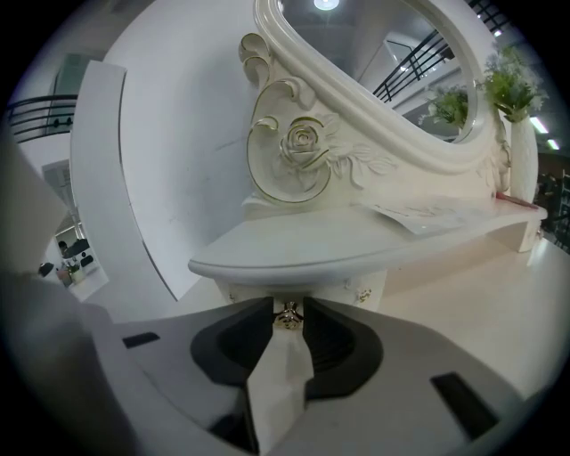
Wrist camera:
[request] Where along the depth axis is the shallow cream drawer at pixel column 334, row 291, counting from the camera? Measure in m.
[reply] ~0.106 metres
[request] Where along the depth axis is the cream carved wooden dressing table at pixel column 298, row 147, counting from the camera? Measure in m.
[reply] ~0.145 metres
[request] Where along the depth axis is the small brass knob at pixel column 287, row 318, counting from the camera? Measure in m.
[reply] ~0.105 metres
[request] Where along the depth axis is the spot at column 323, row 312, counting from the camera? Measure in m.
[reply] ~0.076 metres
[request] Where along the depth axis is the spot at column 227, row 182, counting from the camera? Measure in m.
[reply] ~0.281 metres
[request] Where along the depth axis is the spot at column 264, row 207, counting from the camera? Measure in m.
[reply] ~0.201 metres
